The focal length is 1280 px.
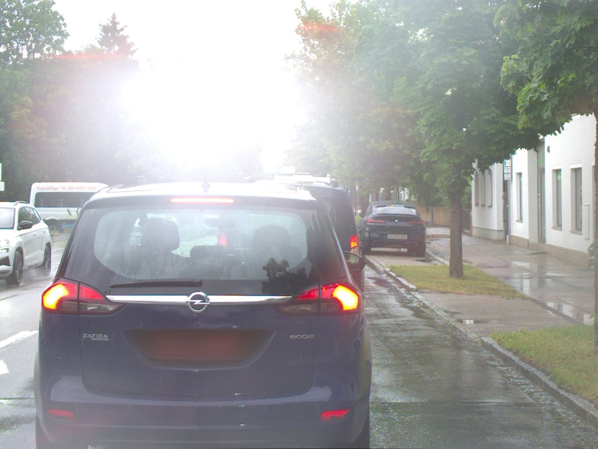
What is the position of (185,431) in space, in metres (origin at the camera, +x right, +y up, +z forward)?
(-0.54, -0.99, 6.18)

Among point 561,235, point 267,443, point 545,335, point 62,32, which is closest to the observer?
point 267,443

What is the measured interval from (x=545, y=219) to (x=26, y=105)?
22.4m

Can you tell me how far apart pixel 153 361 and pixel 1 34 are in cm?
4850

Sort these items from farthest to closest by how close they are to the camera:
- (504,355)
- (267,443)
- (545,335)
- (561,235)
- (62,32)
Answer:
(62,32) → (561,235) → (545,335) → (504,355) → (267,443)

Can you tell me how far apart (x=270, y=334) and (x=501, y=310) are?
1267cm

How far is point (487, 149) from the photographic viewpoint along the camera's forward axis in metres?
23.6

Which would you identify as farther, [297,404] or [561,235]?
[561,235]

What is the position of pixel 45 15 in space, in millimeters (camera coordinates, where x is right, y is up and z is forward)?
(-10524, 8603, 53227)

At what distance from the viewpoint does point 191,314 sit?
6.27 meters

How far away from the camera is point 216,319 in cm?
626

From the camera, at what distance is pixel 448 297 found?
2093 cm

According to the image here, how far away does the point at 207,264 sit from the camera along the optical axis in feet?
20.7

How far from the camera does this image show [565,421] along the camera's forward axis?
30.0ft

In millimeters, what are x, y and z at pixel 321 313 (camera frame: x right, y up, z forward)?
(113, -435, 6294)

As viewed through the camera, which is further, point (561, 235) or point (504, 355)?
point (561, 235)

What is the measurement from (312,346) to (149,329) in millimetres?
806

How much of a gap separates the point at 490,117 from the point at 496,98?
125 inches

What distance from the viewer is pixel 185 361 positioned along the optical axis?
6260 millimetres

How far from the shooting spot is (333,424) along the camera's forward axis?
6.20 meters

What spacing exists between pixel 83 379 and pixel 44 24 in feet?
160

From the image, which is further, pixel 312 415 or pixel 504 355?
pixel 504 355

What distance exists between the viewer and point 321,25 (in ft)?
168
